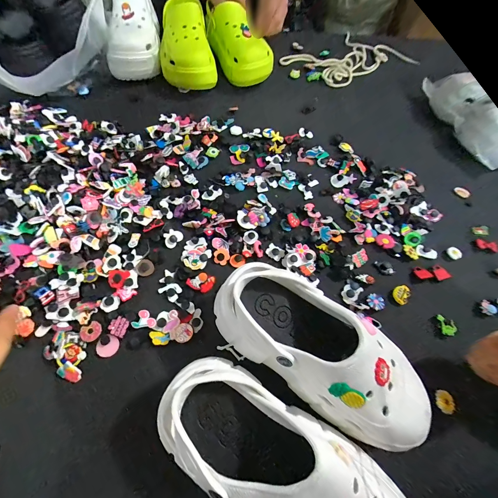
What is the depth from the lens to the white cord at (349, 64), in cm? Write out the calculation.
Edge pixels: (279, 59), (419, 64)
Real size parallel to the image plane ~ 35.9 cm
Size in the image = sqrt((419 - 279)**2 + (64 - 59)**2) = 140 px
Focal length ~ 250 px
Depth = focal length * real size / size in the image = 250 * 35.9 / 140 = 64.1 cm
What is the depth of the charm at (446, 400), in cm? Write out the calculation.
Edge pixels: (445, 390), (445, 414)
Real size parallel to the image plane ~ 2.9 cm
Size in the image = 414 - 390 = 24 px
Depth = focal length * real size / size in the image = 250 * 2.9 / 24 = 30.2 cm
